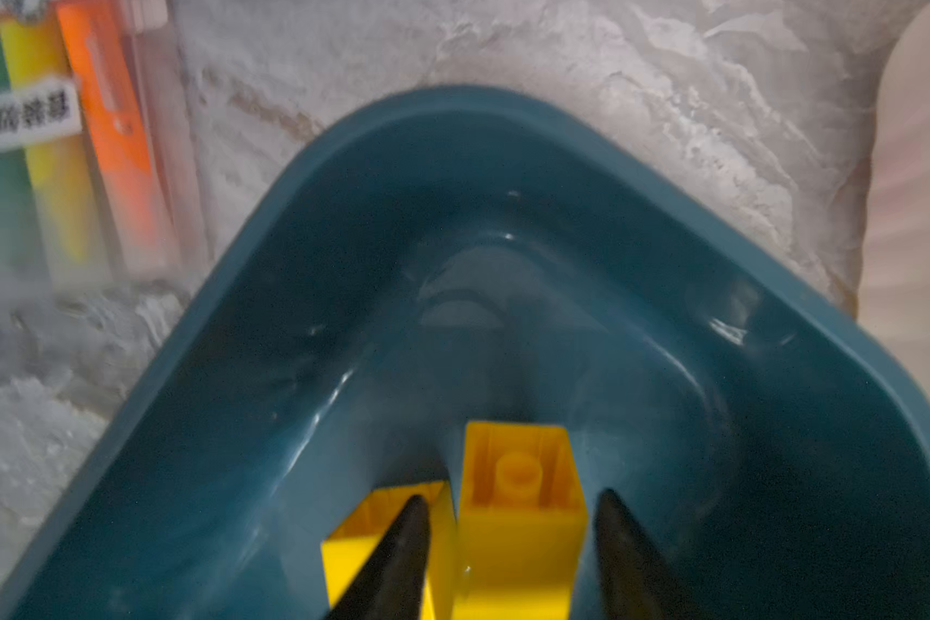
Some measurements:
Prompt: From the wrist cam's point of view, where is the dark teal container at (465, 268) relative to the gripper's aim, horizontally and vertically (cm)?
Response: Approximately 1.5 centimeters left and 3.8 centimeters up.

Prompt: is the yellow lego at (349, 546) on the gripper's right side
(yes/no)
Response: no

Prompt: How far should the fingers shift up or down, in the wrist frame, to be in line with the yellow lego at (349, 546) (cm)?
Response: Go 2.0 centimeters down.

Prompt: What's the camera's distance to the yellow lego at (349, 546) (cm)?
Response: About 10.8 centimeters from the camera.

